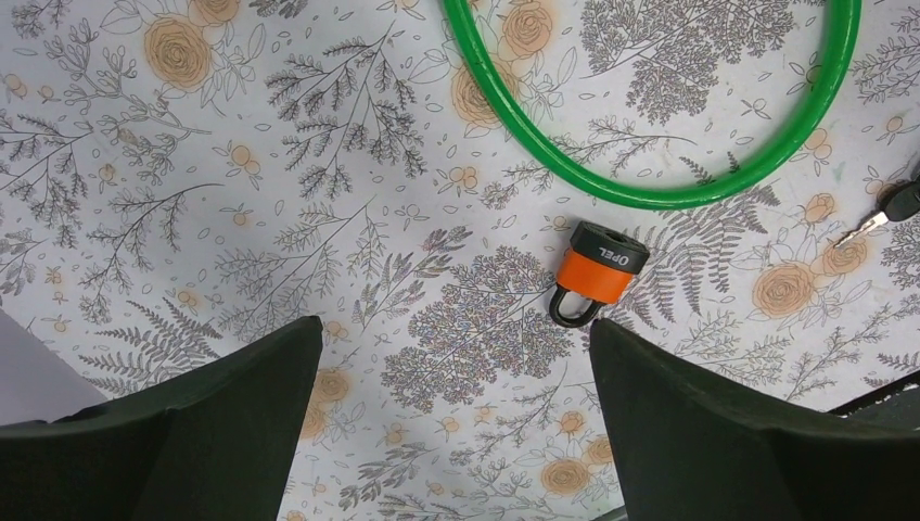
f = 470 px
forward gap from the gripper tips along the approach axis to the small orange padlock at pixel (604,257): 10.3 centimeters
sensor-to-key at pixel (898,206) distance: 28.0 centimeters
L/R of the small orange padlock at pixel (604,257) w.r.t. gripper: Right
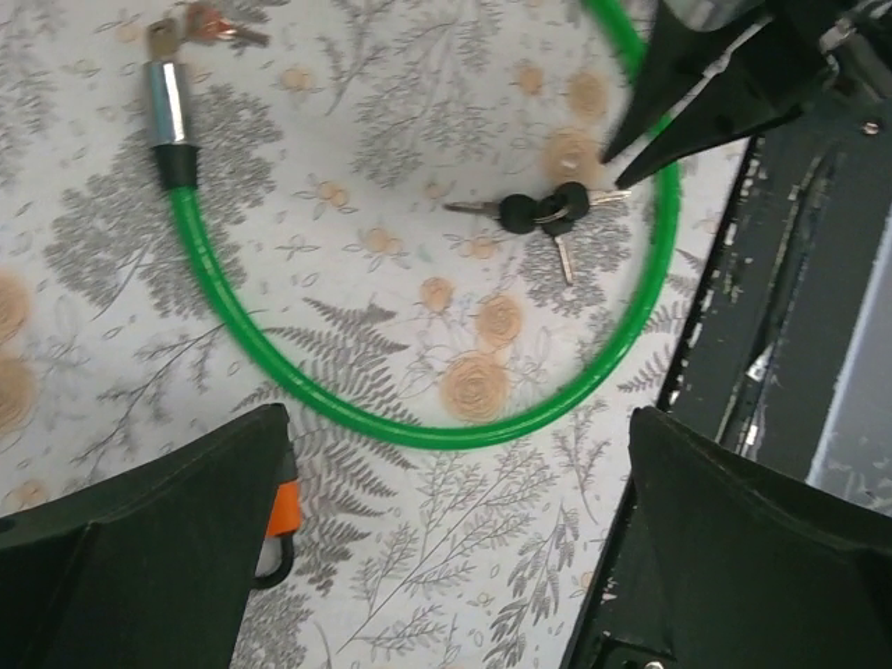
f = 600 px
forward gap from the gripper tips along the approach axis to the key at pixel (227,34): 23.6 centimeters
L/R of the key at pixel (227,34) w.r.t. gripper: Left
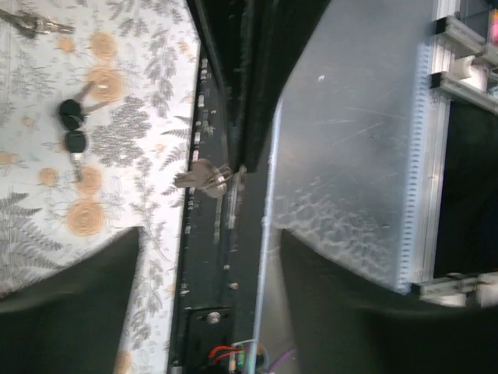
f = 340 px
forward gap from the gripper tips along the approach axis to the key at pixel (74,138): 18.3 centimeters
L/R of the key at pixel (74,138) w.r.t. gripper: Left
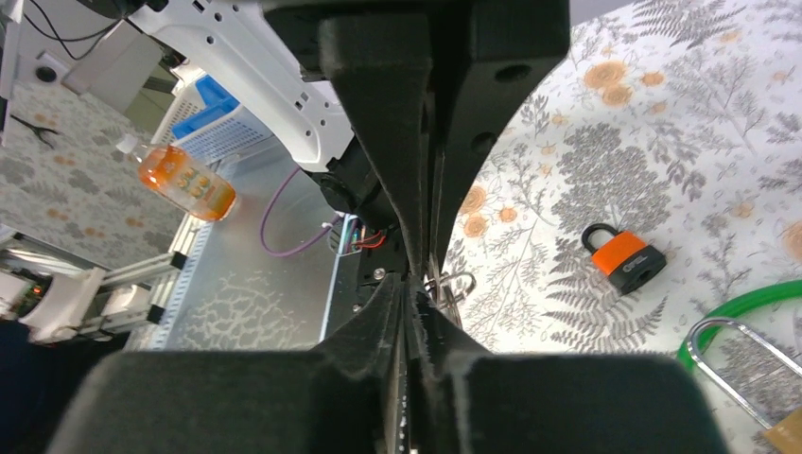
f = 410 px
forward gap from the gripper tips along the approach axis to the padlock at pixel (627,259): 12.0 centimeters
L/R of the padlock at pixel (627,259) w.r.t. gripper: Right
